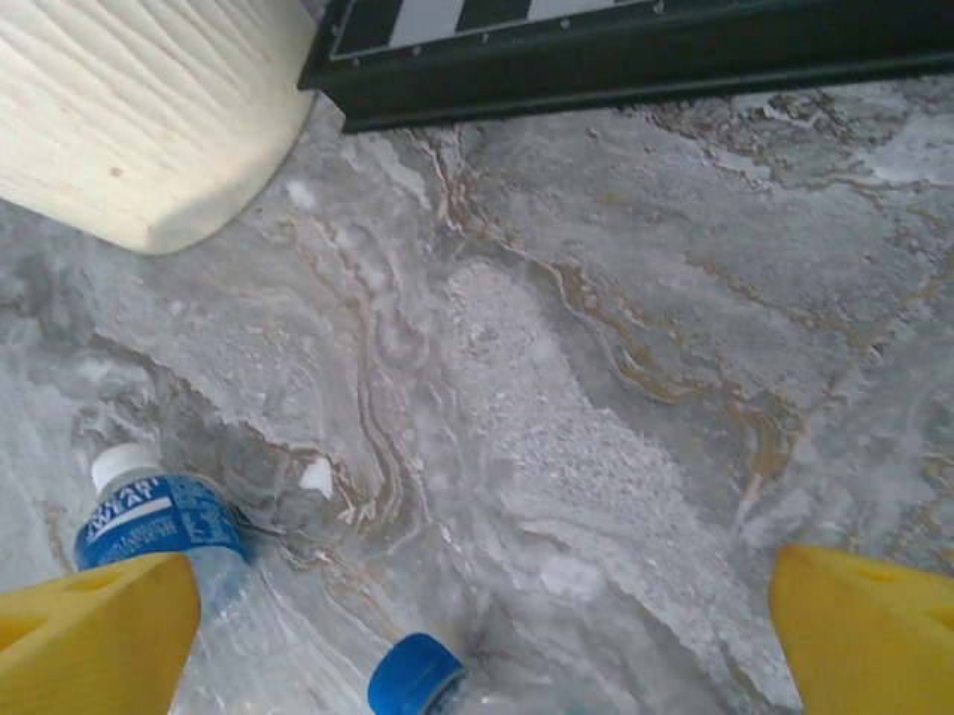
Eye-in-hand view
Q: Which way should a wrist camera swing, right or left, to re-center its view from the blue cap near (419, 666) to the blue-labelled bottle near (154, 510)?
A: left
Q: Going sideways from the left border of the picture to the blue cap near (419, 666), would the path cross the blue-labelled bottle near (154, 510)'s horizontal position?
A: yes
Q: Going from the bottom of the image toward the top, which do you get to later: the blue-labelled bottle near (154, 510) or the blue cap near (419, 666)?
A: the blue-labelled bottle
